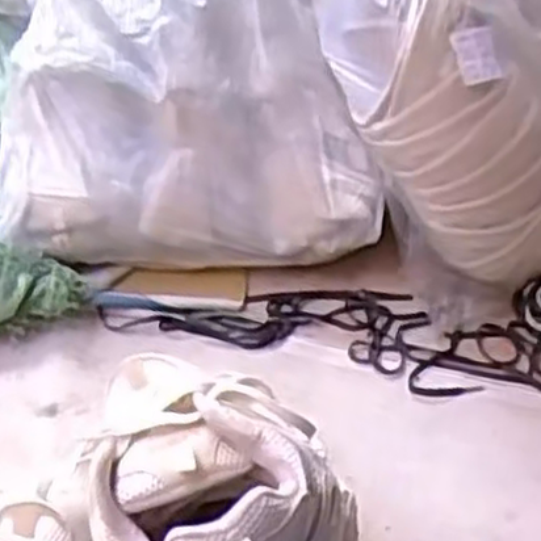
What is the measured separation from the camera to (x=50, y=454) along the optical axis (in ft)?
2.88

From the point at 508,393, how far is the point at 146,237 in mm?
411

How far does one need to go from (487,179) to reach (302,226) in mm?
206

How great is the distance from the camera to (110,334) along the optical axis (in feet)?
3.29

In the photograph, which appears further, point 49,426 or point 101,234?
point 101,234

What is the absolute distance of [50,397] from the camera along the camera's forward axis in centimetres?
93.9

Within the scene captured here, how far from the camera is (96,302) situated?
103.0 centimetres

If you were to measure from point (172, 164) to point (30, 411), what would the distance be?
29.6 centimetres

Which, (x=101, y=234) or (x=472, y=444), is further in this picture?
(x=101, y=234)

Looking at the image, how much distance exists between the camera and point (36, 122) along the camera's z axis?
105.3cm

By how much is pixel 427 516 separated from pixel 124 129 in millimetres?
504

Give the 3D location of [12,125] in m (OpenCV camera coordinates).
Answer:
(-0.285, -0.159, 1.093)

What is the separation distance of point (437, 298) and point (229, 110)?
0.983ft

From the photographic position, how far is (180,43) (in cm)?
106.0

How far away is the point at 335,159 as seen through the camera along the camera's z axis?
1057 mm

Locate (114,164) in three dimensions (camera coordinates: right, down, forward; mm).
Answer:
(-161, -108, 1018)

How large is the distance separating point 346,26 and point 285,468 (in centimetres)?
67.6

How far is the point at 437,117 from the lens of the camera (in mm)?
938

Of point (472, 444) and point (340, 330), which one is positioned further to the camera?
point (340, 330)

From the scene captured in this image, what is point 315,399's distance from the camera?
36.48 inches

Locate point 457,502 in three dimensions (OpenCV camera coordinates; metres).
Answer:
(0.165, 0.204, 0.832)
